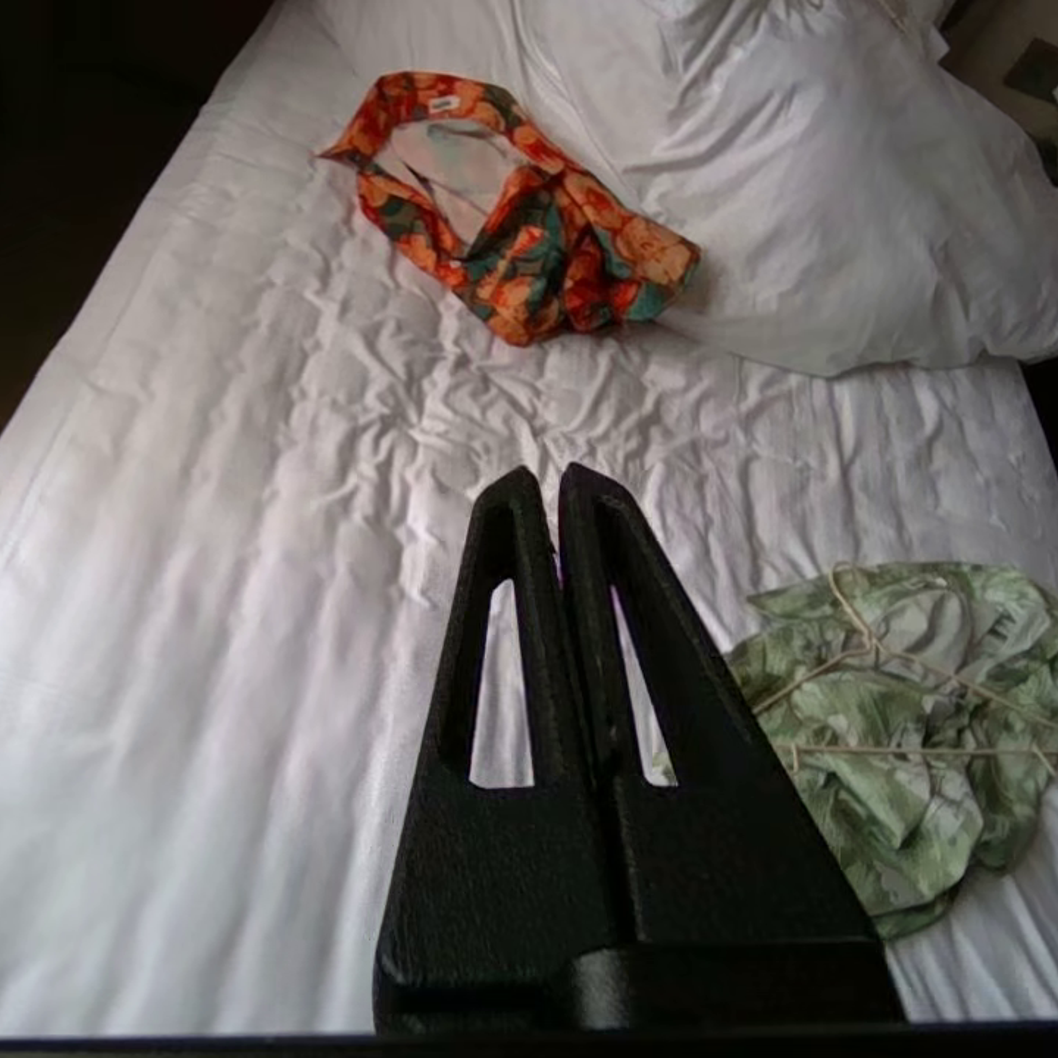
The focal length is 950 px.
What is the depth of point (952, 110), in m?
1.12
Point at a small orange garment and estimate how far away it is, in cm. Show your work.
Position in the image: (559, 262)
Endpoints: (446, 285), (558, 149)
Size in the image = sqrt((558 - 446)**2 + (285 - 149)**2) = 176 px
Physical size ~ 19.9 cm
Distance = focal length * physical size / size in the image = 950 * 19.9 / 176 = 107.4 cm
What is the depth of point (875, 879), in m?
0.72
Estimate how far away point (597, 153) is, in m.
1.10
